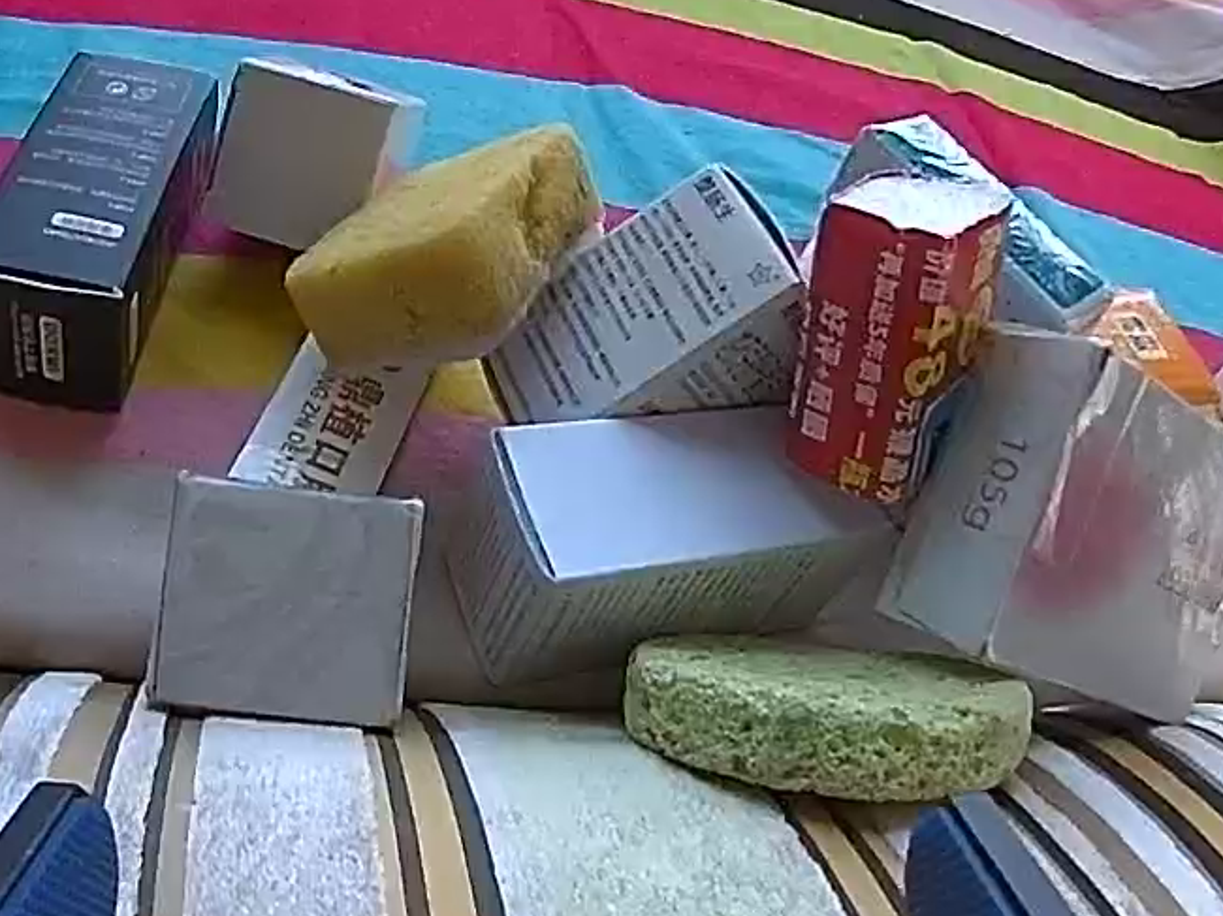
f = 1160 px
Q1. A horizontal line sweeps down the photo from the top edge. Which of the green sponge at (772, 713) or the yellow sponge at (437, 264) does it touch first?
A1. The yellow sponge.

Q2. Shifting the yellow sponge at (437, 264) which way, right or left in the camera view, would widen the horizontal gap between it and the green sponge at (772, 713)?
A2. Left.

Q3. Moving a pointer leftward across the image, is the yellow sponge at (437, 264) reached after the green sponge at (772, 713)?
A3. Yes.

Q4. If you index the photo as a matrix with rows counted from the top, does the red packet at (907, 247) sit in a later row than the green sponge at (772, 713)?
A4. No.

